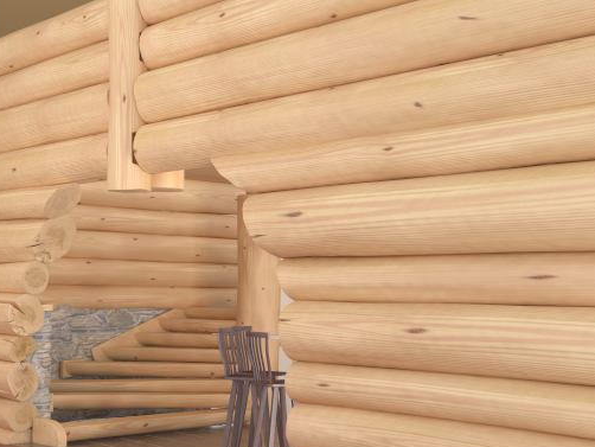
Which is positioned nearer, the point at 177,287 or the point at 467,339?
the point at 467,339

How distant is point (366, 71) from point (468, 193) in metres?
1.37

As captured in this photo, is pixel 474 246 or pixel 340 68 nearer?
pixel 474 246

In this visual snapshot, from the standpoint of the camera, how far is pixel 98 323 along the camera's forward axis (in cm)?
1332

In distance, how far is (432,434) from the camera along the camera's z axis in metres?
6.73

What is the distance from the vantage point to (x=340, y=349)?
7.36 meters

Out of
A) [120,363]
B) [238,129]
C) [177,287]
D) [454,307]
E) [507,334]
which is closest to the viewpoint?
[507,334]

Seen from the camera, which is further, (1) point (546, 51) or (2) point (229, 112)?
(2) point (229, 112)

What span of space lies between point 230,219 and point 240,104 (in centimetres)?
619

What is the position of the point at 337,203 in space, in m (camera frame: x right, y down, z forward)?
(0.28, -0.14, 7.45)

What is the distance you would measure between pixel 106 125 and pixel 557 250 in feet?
16.6

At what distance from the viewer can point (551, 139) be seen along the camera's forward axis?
6271 millimetres

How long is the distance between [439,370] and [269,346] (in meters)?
6.55

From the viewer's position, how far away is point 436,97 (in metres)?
6.87

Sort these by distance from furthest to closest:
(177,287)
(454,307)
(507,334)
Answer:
(177,287) → (454,307) → (507,334)

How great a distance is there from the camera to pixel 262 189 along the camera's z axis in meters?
8.28

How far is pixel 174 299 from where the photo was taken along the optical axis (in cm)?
1401

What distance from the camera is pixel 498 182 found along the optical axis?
6.49 meters

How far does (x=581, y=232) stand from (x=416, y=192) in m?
1.24

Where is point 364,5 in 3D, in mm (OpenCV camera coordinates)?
(465, -1533, 7623)

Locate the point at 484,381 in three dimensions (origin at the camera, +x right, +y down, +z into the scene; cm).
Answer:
(115, 98, 656)

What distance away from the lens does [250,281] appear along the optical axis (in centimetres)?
1326

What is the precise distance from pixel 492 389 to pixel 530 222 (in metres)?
1.05
